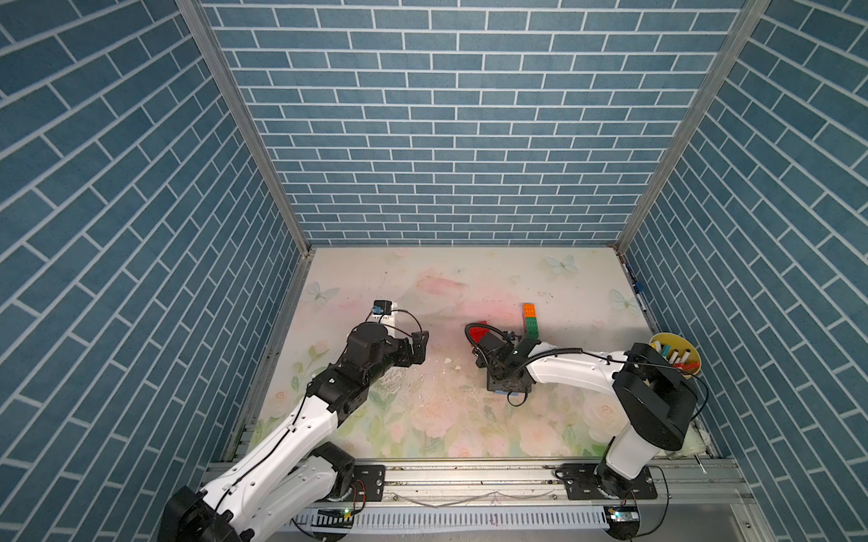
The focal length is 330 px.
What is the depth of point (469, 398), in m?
0.878
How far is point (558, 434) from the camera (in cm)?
82.8
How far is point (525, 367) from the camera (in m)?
0.624
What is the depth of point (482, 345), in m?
0.722
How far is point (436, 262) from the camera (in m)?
1.197
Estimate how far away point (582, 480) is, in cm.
75.3
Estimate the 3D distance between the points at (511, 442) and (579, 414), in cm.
19.6
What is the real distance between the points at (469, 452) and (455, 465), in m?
0.043
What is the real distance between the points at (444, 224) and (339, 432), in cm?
73.0
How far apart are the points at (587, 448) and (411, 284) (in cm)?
68.5
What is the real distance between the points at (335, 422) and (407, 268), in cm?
68.7
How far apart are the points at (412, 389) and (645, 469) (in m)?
0.584
